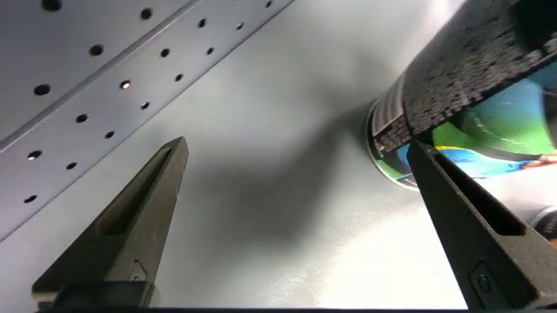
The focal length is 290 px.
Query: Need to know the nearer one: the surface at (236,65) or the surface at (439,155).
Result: It's the surface at (439,155).
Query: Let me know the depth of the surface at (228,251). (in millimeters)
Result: The surface at (228,251) sits about 152 millimetres away.
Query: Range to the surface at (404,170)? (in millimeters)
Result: I'd estimate 147 millimetres.
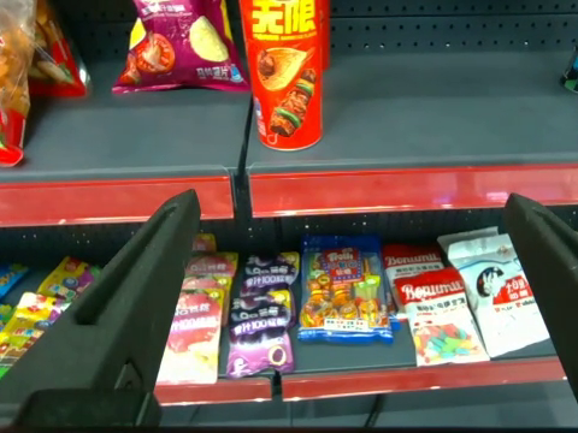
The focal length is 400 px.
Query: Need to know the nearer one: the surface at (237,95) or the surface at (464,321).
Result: It's the surface at (237,95).
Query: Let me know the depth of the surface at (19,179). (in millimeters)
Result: The surface at (19,179) sits about 377 millimetres away.
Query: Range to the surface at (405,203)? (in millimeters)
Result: I'd estimate 365 millimetres.
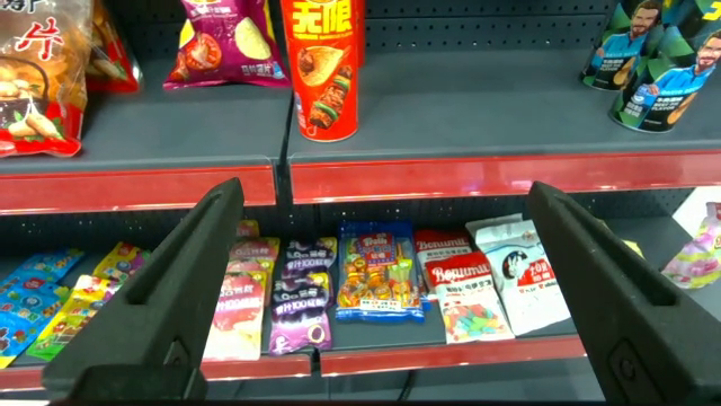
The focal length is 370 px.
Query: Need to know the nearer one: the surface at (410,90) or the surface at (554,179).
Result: It's the surface at (554,179).
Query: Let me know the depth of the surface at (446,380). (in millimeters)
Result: The surface at (446,380) sits about 993 millimetres away.
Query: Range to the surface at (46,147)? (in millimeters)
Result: I'd estimate 359 millimetres.
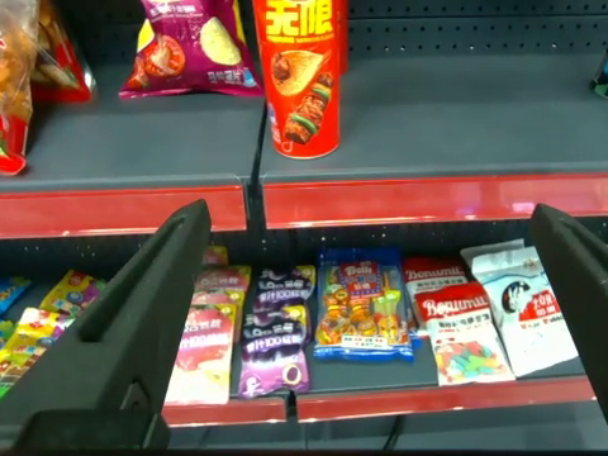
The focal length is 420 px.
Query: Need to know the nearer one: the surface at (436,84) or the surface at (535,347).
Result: It's the surface at (436,84).
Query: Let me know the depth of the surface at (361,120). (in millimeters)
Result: The surface at (361,120) sits about 439 millimetres away.
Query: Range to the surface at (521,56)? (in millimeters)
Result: I'd estimate 565 millimetres.
